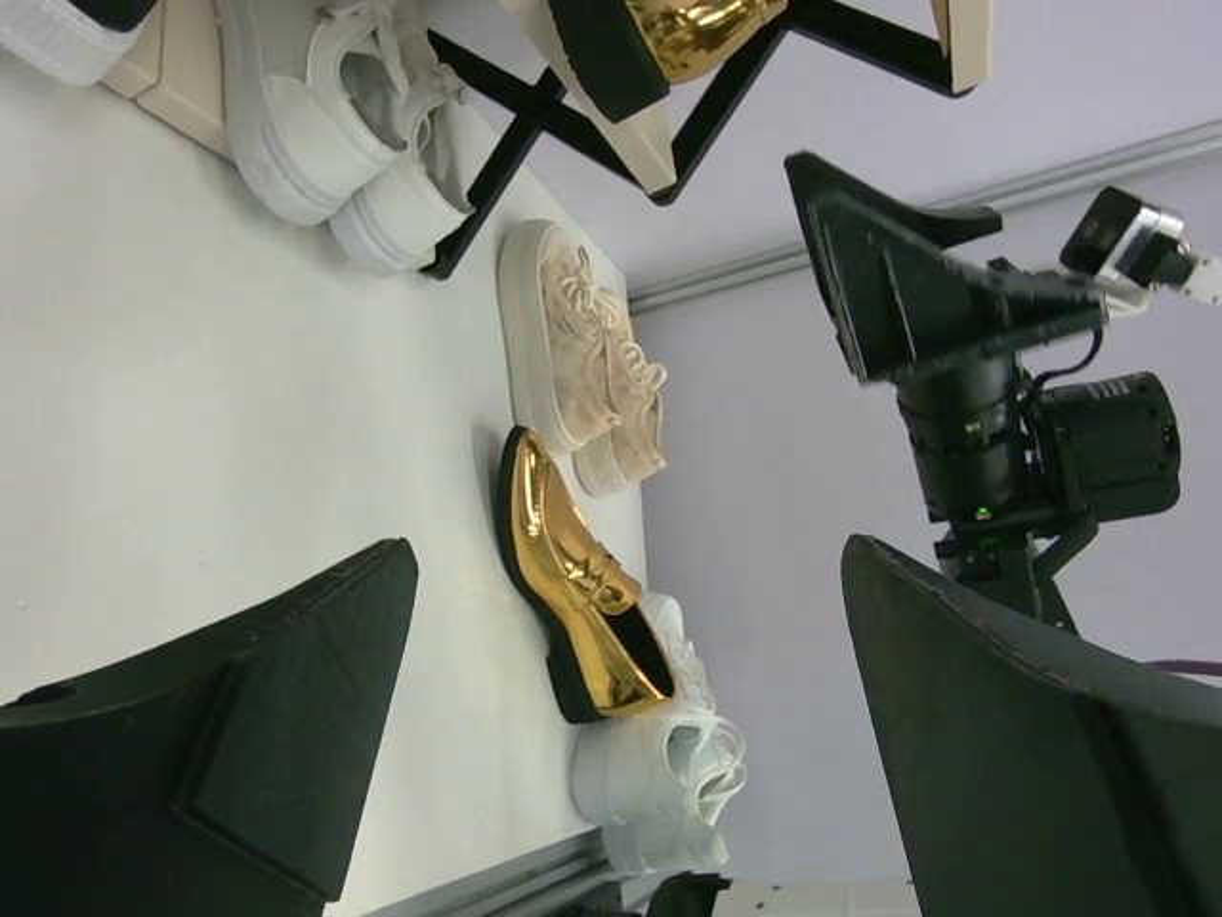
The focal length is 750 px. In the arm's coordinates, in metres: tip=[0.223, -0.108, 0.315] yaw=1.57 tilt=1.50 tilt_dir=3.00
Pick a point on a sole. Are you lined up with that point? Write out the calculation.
Sole: at (617, 71)
Going straight down, the gripper lands: left of the picture
Gap right in the picture ≈ 0.061 m
Gap up in the picture ≈ 0.280 m
Picture right, in the arm's axes = (cos(yaw), sin(yaw)) = (cos(1.57), sin(1.57)) = (0.001, 1.000)
Picture up, in the arm's axes = (-sin(yaw), cos(yaw)) = (-1.000, 0.001)
Move = gap right × picture right + gap up × picture up = 0.061 × (0.001, 1.000) + 0.280 × (-1.000, 0.001) = (-0.280, 0.061) m
Goal = tip + move = (0.223, -0.108) + (-0.280, 0.061) = (-0.057, -0.047) m
Length of the move = √((-0.280)² + 0.061²) = 0.287 m
Lined up (within 0.02 m)? 0.287 ≥ 0.02, so no
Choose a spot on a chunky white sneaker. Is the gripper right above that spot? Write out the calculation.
Chunky white sneaker: at (316, 81)
Going straight down, the gripper lands: left of the picture
Gap right in the picture ≈ 0.020 m
Gap up in the picture ≈ 0.326 m
Picture right, in the arm's axes = (cos(yaw), sin(yaw)) = (cos(1.57), sin(1.57)) = (0.001, 1.000)
Picture up, in the arm's axes = (-sin(yaw), cos(yaw)) = (-1.000, 0.001)
Move = gap right × picture right + gap up × picture up = 0.020 × (0.001, 1.000) + 0.326 × (-1.000, 0.001) = (-0.326, 0.020) m
Goal = tip + move = (0.223, -0.108) + (-0.326, 0.020) = (-0.103, -0.088) m
Length of the move = √((-0.326)² + 0.020²) = 0.327 m
Lined up (within 0.02 m)? 0.327 ≥ 0.02, so no
